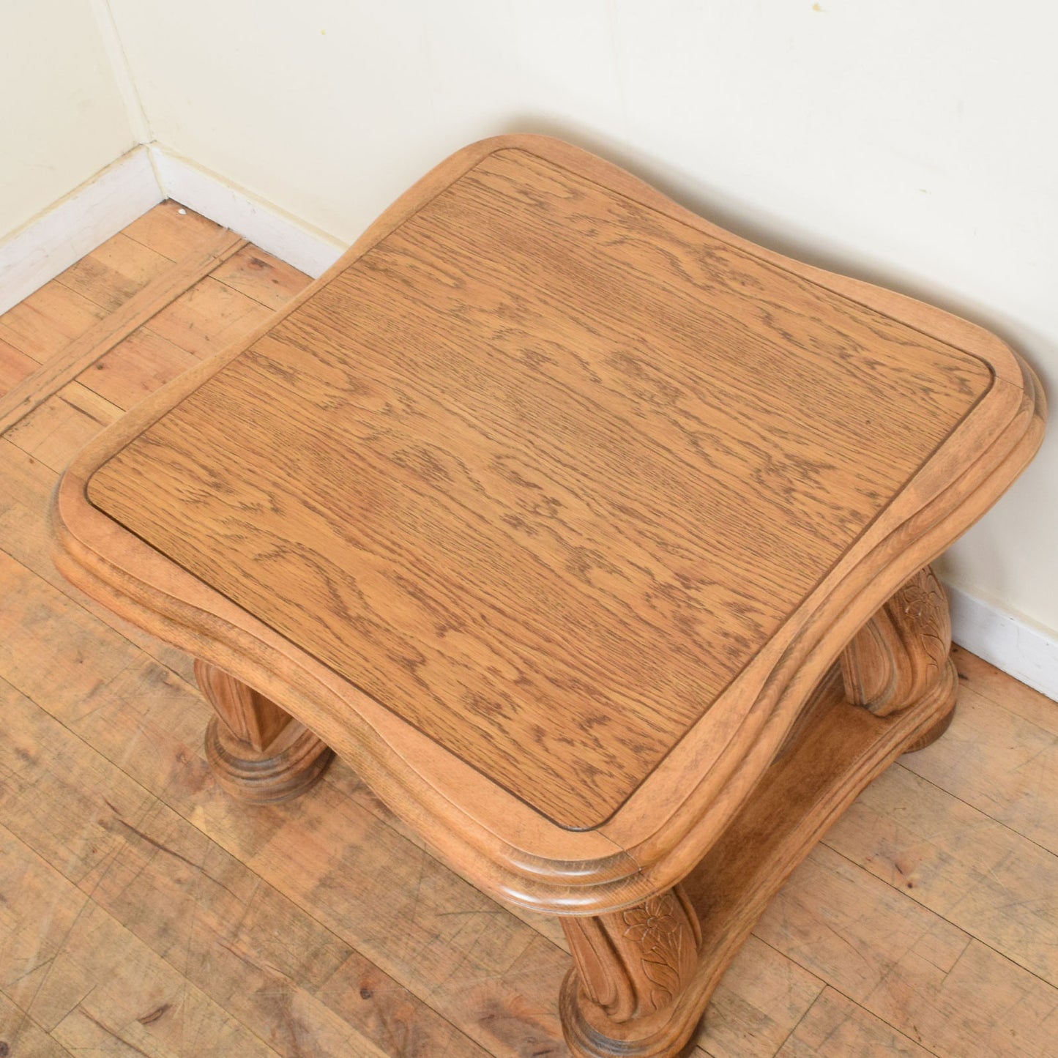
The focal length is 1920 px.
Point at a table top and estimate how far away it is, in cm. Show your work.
Location: (556, 471)
Edge pixels: (97, 508), (1023, 419)
Size in pixels = √((1023 - 97)² + (508 - 419)²) = 930 px
Actual size ≈ 81.7 cm
Depth = focal length · actual size / size in pixels = 1920 · 81.7 / 930 = 168.7 cm
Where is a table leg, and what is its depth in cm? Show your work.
Location: (905, 655)
Edge pixels: (907, 750), (926, 566)
Size in pixels = √((926 - 907)² + (750 - 566)²) = 185 px
Actual size ≈ 18.6 cm
Depth = focal length · actual size / size in pixels = 1920 · 18.6 / 185 = 193.0 cm
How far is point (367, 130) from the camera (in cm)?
220.8
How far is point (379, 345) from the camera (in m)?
1.772
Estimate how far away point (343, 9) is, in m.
2.078
